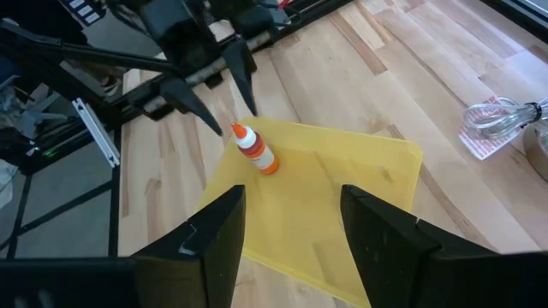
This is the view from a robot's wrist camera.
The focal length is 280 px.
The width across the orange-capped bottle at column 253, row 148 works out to 3 cm.
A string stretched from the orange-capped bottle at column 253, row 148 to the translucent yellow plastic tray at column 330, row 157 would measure 12 cm.
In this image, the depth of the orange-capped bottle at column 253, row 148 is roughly 37 cm.
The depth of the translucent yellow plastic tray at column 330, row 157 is 42 cm.
